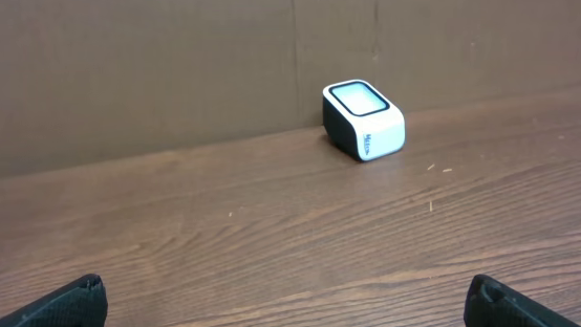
Determine whether point (x=59, y=73) is positioned at a distance of less than 40 cm from the camera. Yes or no? no
Looking at this photo, what's the depth of point (x=239, y=48), in cm? 57.1
point (x=136, y=5) or point (x=71, y=289) nearer to camera point (x=71, y=289)
